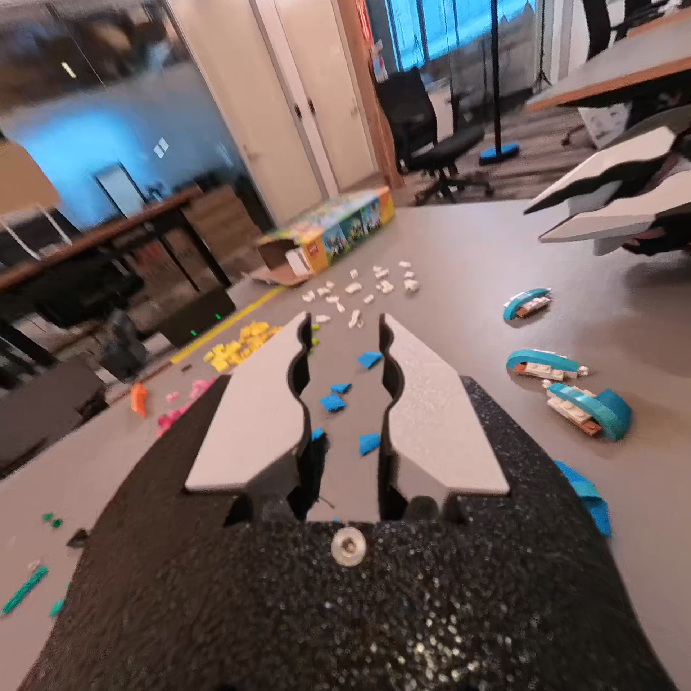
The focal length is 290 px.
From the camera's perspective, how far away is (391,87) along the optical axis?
2205mm

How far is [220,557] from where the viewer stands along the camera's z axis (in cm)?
4.8

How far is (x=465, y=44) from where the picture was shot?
446.0cm

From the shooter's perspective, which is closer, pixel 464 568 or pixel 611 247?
pixel 464 568

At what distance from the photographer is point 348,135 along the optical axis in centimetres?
438.3

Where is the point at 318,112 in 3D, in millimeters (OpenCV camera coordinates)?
(-375, -3207, 3996)

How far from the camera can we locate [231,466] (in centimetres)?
6.6

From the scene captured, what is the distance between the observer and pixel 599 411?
0.184 meters

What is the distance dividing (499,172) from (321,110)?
9.000 feet

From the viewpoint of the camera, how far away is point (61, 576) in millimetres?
245

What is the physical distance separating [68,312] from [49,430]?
5.745 feet

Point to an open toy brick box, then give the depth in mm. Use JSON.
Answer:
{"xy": [337, 235], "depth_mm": 567}

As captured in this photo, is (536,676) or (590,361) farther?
(590,361)

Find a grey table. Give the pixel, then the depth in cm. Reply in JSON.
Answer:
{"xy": [486, 262], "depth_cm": 38.8}

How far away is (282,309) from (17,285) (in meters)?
1.517

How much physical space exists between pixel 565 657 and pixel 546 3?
758.8cm

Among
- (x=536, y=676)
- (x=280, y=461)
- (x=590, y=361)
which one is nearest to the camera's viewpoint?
(x=536, y=676)

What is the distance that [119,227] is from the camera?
1.329 meters

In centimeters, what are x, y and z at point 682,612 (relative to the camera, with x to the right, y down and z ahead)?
(14.7, 11.6, 12.7)
